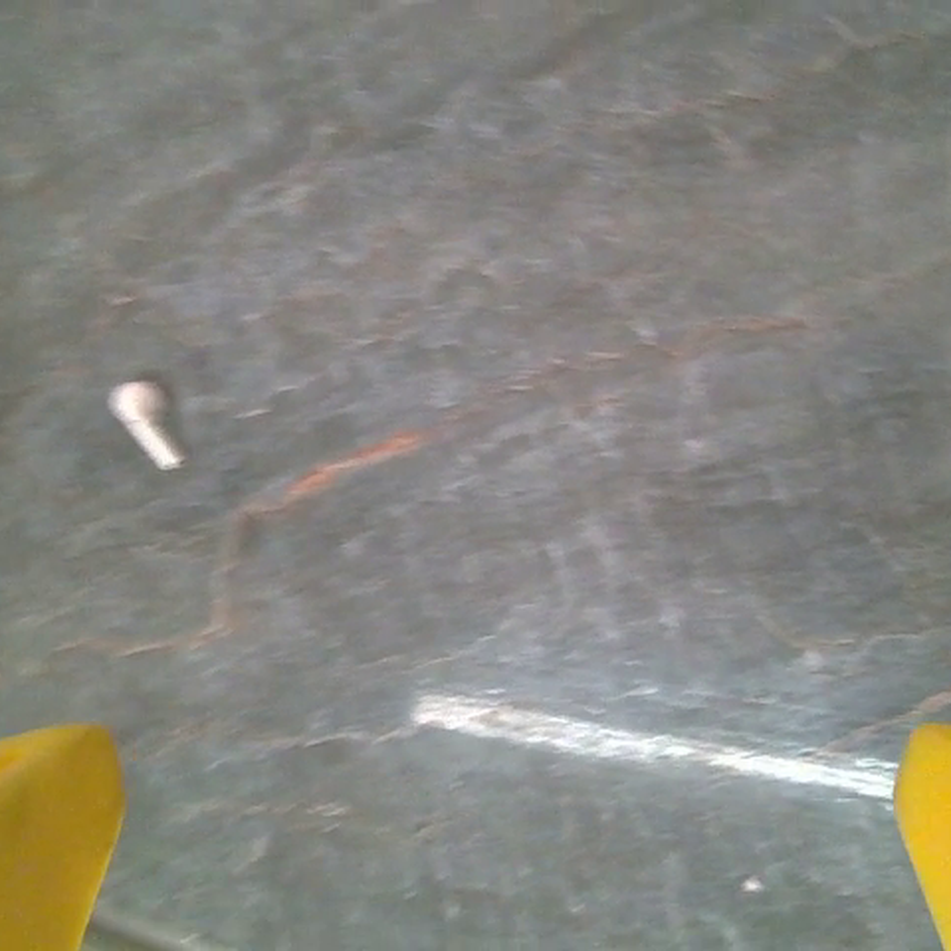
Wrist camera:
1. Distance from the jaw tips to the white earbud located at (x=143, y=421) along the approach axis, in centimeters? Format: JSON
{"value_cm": 18}
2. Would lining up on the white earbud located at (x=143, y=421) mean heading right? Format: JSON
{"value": false}
